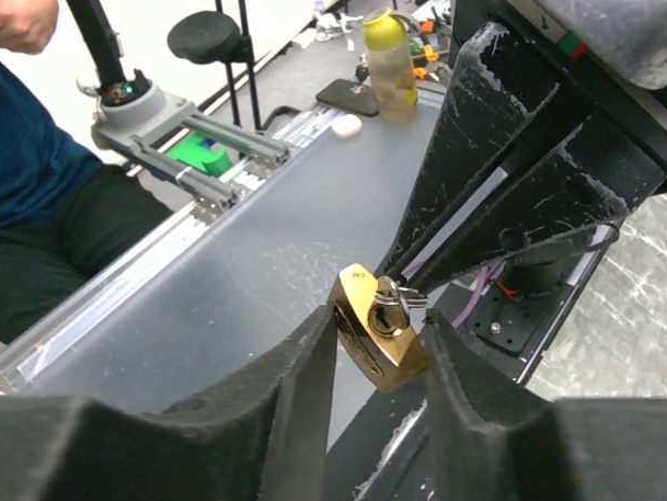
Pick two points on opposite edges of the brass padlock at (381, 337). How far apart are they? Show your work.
Physical span ≈ 3.9 cm
Opposite edges: (344, 270), (406, 382)
Span in the image = √((406 - 344)² + (382 - 270)²) = 128 px
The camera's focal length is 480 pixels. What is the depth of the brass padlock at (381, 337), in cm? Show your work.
Depth = focal length × physical span / span in the image = 480 × 3.9 / 128 = 14.6 cm
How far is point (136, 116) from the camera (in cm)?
85.3
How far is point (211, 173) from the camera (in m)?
0.82
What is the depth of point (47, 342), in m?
0.63
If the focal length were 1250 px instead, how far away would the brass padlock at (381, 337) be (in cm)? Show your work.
Depth = focal length × physical span / span in the image = 1250 × 3.9 / 128 = 38.1 cm
